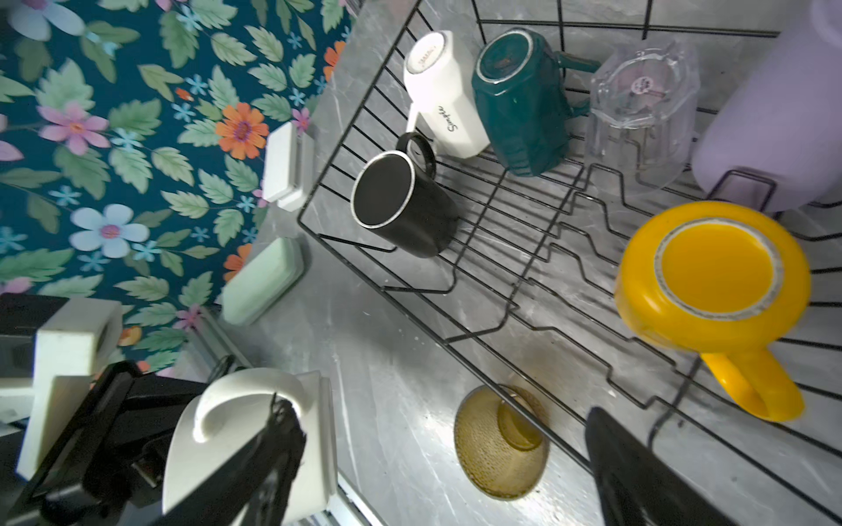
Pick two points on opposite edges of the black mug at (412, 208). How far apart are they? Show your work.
Physical size ≈ 12.0 cm
Edge pixels: (373, 157), (444, 248)
Apparent size = √((444 − 373)² + (248 − 157)²) = 115 px
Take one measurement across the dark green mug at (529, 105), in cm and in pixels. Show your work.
Physical size ≈ 9.3 cm
Edge pixels: (472, 78), (565, 122)
Apparent size = √((565 − 472)² + (122 − 78)²) = 103 px
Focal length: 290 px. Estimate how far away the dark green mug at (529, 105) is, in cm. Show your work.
Depth = focal length × physical size / apparent size = 290 × 9.3 / 103 = 26.2 cm
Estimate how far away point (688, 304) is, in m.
0.154
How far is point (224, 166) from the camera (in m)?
0.599
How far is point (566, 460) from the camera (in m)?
0.265
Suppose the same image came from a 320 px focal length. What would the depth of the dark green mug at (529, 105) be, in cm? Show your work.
Depth = focal length × physical size / apparent size = 320 × 9.3 / 103 = 28.9 cm
